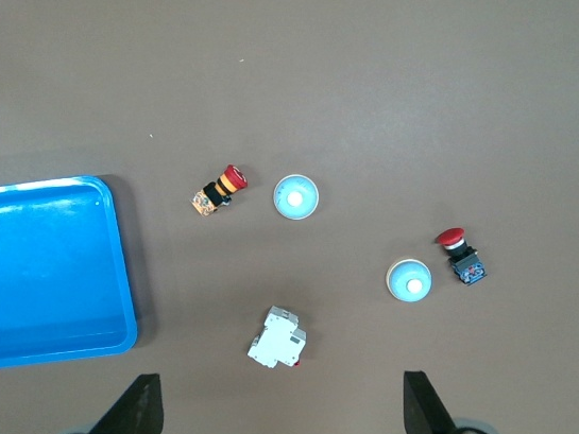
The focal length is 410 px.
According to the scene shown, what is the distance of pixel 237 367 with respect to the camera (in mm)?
631

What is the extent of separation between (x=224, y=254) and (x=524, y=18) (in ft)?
1.746

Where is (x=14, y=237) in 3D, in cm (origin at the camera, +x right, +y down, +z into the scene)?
(-40.9, 3.0, 62.6)

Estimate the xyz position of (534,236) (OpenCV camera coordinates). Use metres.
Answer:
(0.359, 0.028, 0.580)

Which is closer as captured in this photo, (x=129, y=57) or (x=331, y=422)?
(x=129, y=57)

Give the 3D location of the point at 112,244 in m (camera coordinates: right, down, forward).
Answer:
(-0.249, 0.039, 0.587)

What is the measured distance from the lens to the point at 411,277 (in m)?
0.564

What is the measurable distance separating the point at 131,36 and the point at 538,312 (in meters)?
0.712

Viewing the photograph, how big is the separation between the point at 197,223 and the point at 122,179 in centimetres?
12.4

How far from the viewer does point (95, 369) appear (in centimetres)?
64.6

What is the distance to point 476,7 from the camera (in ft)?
1.813

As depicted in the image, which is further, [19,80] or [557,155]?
[19,80]

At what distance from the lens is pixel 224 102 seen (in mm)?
589

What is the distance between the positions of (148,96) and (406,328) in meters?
0.507

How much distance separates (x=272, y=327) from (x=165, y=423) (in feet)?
0.828

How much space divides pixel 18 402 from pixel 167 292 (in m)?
0.309

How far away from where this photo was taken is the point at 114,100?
1.961 ft

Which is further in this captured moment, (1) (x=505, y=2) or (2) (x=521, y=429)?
(2) (x=521, y=429)

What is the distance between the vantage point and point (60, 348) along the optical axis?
0.621 m

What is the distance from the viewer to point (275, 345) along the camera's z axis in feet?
1.929

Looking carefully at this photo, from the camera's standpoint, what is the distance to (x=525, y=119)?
1.850 feet
